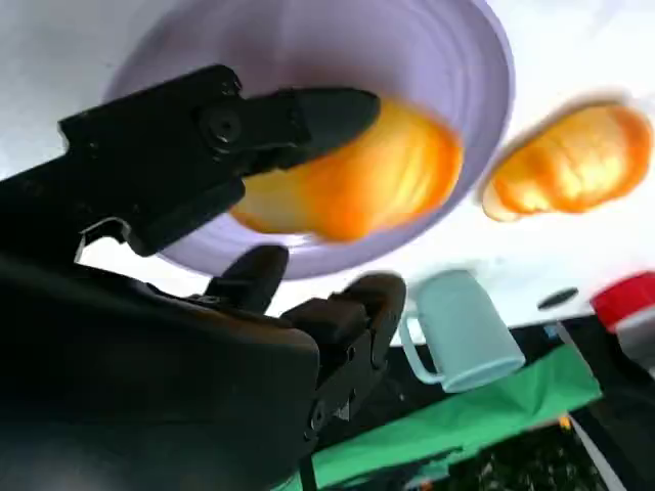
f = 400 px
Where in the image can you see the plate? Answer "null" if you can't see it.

(308, 42)

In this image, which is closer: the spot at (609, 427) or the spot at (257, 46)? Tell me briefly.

Should be the spot at (257, 46).

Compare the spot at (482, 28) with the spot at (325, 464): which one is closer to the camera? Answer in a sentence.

That would be the spot at (482, 28).

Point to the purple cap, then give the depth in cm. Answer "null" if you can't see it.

null

